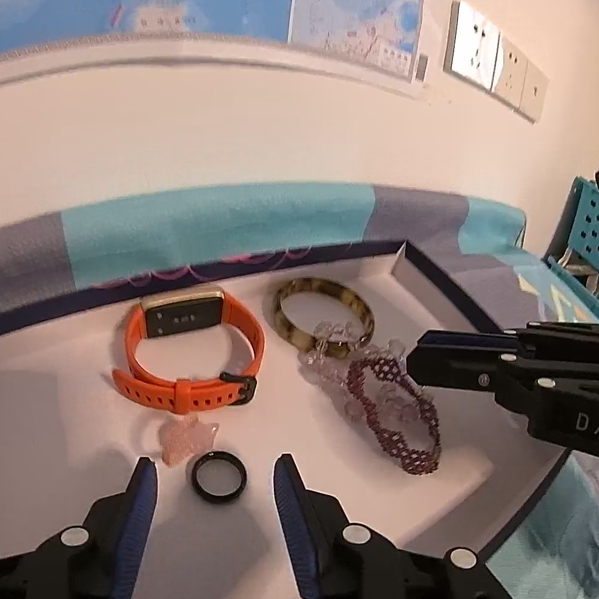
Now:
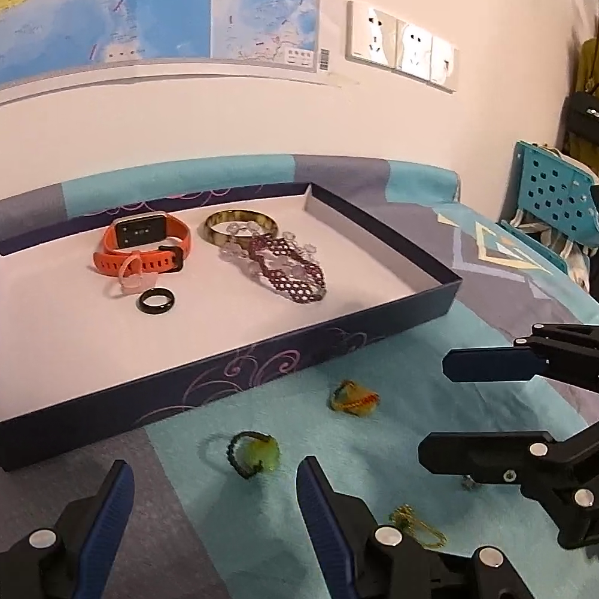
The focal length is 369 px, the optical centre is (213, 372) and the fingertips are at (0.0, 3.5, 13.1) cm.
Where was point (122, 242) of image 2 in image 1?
[155, 332]
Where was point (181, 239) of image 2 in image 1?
[248, 342]
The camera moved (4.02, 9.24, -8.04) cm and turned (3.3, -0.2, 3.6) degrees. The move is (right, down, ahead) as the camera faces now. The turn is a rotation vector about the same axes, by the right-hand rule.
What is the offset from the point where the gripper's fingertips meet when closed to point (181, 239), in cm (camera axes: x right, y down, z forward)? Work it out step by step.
Match in image 1: (248, 342)
Lens distortion: small
Corrected for the turn = (248, 342) rotated by (-3.3, 0.2, -3.6) degrees = (248, 361)
Disparity in y = 361 - 239 = 122 px
Pixels from centre = 361 - 372 = -11 px
Depth = (focal length × move down - pixels from centre × move ahead) / disparity = (369 × 9.24 - (-11) × (-8.04)) / 122 = (3409.56 - 88.44) / 122 = 3321.12 / 122 = 27.2 cm
Right of the camera ≈ -2.5 cm
Down from the camera ≈ -10.3 cm
From the fingertips = (right, down, depth) - fingertips = (-2.5, -10.3, 27.2) - (0.0, 3.5, 13.1) = (-2.5, -13.8, 14.1) cm
Between the fingers? no
